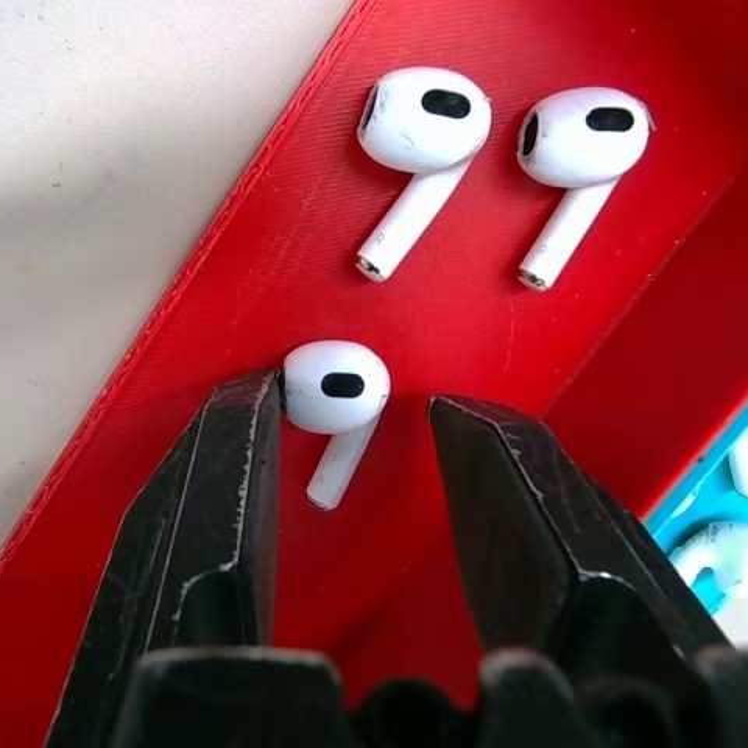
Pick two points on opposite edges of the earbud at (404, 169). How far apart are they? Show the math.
Physical size ≈ 1.6 cm
Opposite edges: (358, 140), (448, 197)
Size in the image = √((448 - 358)² + (197 - 140)²) = 107 px
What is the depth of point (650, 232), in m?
0.108
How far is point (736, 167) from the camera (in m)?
0.105
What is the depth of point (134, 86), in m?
0.089
